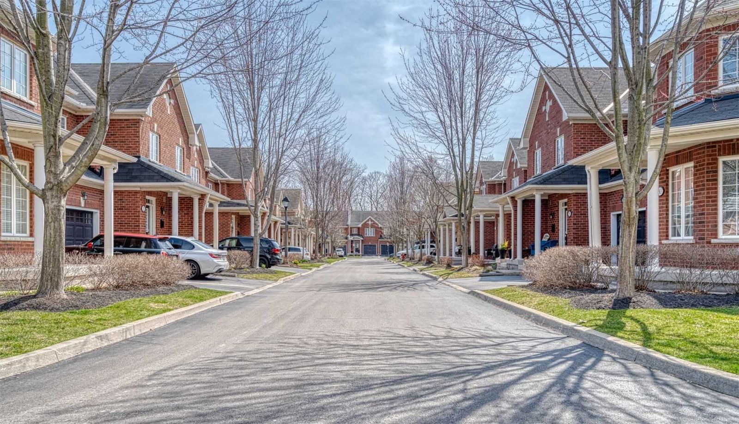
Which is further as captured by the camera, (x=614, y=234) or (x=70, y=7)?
(x=614, y=234)

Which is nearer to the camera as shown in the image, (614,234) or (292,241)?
(614,234)

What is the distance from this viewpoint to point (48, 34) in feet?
32.1

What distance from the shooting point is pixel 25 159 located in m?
15.4

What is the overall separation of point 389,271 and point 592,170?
53.1ft

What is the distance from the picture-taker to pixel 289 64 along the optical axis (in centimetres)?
2189

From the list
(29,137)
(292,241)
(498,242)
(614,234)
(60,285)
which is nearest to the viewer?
(60,285)

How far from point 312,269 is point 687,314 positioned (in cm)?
2435

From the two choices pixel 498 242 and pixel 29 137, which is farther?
pixel 498 242

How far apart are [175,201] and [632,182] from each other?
1709 centimetres

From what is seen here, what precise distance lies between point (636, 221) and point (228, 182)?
34573mm

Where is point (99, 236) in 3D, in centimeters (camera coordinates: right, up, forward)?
(-840, -76, 1750)

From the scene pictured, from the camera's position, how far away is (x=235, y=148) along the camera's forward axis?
22547 millimetres

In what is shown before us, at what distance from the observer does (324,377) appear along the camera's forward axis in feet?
18.6

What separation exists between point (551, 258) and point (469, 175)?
41.4 ft

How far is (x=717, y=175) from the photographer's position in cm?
1395

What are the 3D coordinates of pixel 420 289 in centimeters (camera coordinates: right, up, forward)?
(160, -241, 1747)

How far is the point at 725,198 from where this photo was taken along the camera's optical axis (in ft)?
45.6

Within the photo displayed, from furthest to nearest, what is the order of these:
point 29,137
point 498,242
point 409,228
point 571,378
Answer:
point 409,228 → point 498,242 → point 29,137 → point 571,378

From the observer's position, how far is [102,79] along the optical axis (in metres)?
10.0

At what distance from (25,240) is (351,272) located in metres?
17.2

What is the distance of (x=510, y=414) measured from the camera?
4.49 metres

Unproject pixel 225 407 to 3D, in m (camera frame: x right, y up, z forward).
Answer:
(-1.19, -1.61, 4.64)
